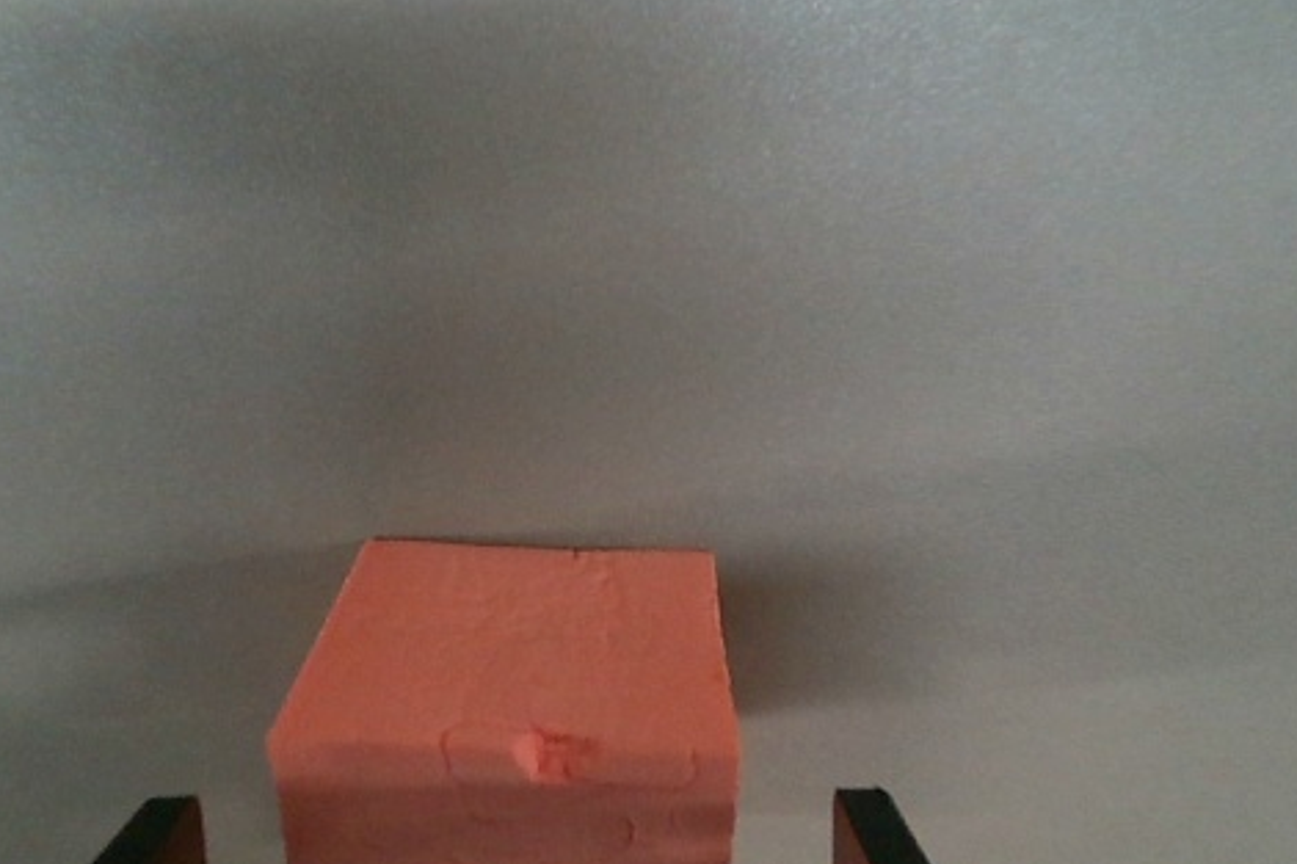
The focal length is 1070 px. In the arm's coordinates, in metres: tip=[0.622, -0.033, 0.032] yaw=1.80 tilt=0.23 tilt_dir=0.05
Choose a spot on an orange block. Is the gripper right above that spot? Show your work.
Orange block: pixel (500, 810)
Going straight down, the gripper lands at: (521, 812)
Offset right in the image ≈ 0.000 m
Offset up in the image ≈ 0.019 m
Image right, in the arm's axes = (cos(yaw), sin(yaw)) = (cos(1.80), sin(1.80)) = (-0.227, 0.974)
Image up, in the arm's axes = (-sin(yaw), cos(yaw)) = (-0.974, -0.227)
Move = offset right * image right + offset up * image up = 0.000 * (-0.227, 0.974) + 0.019 * (-0.974, -0.227) = (-0.019, -0.004) m
Target = tip + move = (0.622, -0.033) + (-0.019, -0.004) = (0.603, -0.037) m
Length of the move = sqrt((-0.019)^2 + (-0.004)^2) = 0.019 m
Lined up (within 0.02 m)? 0.019 < 0.02, so yes
